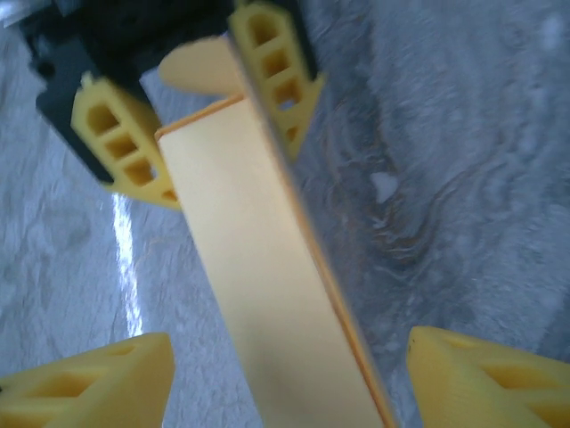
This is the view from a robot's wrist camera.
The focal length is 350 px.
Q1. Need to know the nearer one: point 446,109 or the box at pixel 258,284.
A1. That would be the box at pixel 258,284.

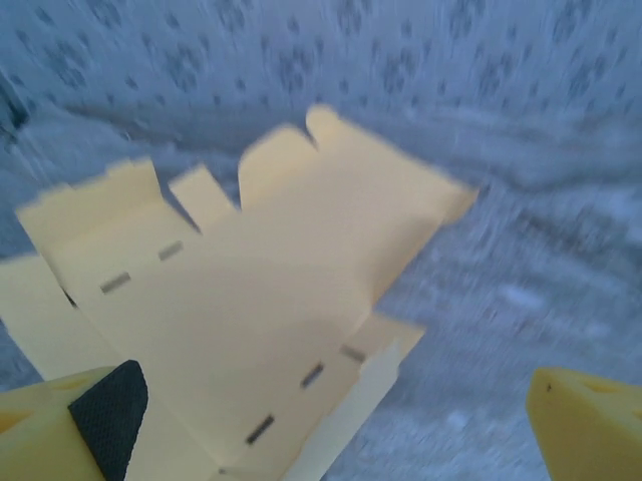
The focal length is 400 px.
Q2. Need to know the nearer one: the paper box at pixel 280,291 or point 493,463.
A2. That would be point 493,463.

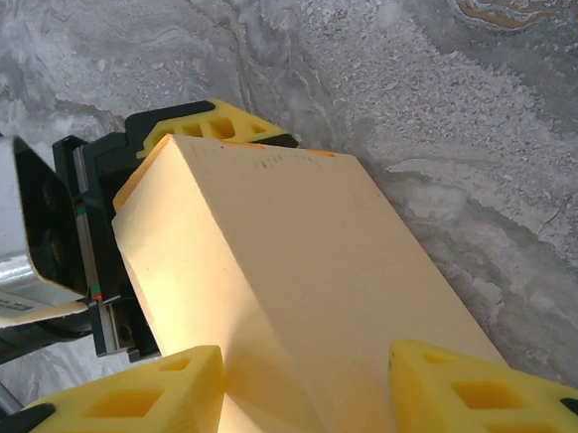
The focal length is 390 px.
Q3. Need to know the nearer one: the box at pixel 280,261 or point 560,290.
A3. That would be the box at pixel 280,261.

